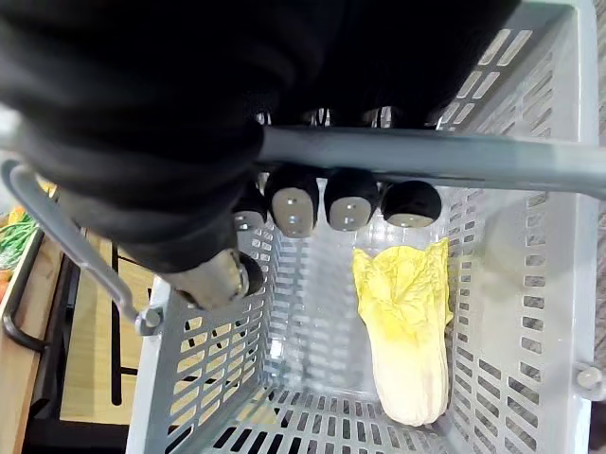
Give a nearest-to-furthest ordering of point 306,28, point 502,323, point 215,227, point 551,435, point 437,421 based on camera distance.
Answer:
1. point 306,28
2. point 215,227
3. point 551,435
4. point 502,323
5. point 437,421

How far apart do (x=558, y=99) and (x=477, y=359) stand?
18.8 cm

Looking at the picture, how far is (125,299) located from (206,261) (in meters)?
0.084

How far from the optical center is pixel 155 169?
0.050 metres

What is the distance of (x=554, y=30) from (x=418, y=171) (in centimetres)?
16.7

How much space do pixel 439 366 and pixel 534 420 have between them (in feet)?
0.322

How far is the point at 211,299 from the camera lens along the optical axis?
9.2 centimetres

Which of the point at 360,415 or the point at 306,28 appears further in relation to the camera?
the point at 360,415

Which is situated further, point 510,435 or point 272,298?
point 272,298

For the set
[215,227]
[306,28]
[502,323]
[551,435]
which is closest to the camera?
[306,28]

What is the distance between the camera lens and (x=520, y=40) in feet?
0.572

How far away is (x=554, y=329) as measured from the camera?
0.153m

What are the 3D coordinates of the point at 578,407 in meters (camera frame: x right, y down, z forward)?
(0.135, 0.081, 0.133)

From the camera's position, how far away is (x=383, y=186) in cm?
9.9

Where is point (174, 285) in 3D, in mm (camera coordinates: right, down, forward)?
(-35, 14, 83)

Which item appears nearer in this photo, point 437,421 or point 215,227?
point 215,227

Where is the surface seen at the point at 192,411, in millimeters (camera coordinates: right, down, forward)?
(-81, 137, 225)

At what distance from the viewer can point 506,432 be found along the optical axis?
184mm

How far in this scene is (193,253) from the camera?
7.1 centimetres

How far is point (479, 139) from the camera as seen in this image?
8.2cm

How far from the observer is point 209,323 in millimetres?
225

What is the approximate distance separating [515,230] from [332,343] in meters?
0.212

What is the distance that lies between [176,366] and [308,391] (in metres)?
0.184
